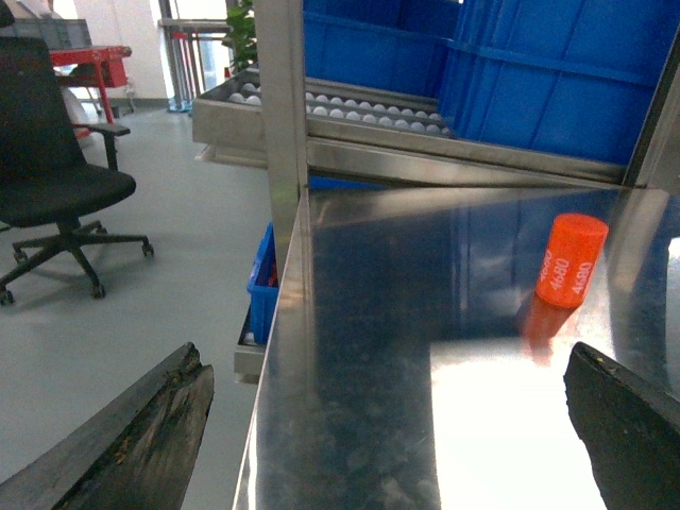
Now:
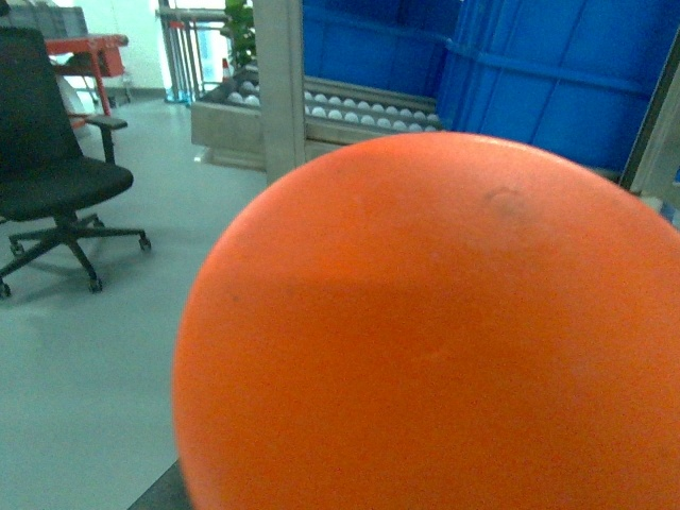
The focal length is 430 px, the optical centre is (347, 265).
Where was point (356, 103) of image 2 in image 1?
[357, 103]
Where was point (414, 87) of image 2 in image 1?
[415, 88]
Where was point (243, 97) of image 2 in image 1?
[245, 97]
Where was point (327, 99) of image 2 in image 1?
[329, 99]
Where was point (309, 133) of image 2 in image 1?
[311, 129]
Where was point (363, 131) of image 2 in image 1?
[365, 127]
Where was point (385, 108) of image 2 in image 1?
[386, 108]
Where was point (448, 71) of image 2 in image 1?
[449, 69]
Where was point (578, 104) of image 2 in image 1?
[581, 98]
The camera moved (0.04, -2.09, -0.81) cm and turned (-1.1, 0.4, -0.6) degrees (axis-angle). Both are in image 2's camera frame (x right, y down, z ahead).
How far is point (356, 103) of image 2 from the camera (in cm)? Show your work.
Match in image 1: (357, 103)
Lens distortion: small
Without the rotation = (357, 103) rotated by (1.1, -0.4, 0.6) degrees = (356, 94)
Parallax in y = 94 - 103 = -9 px, too small to triangulate
Depth by eye ≈ 111.6 cm
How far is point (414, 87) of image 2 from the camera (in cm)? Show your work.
Match in image 1: (415, 88)
Lens distortion: small
Without the rotation = (415, 88) rotated by (1.1, -0.4, 0.6) degrees = (414, 79)
Parallax in y = 79 - 87 = -8 px, too small to triangulate
Depth by eye ≈ 121.0 cm
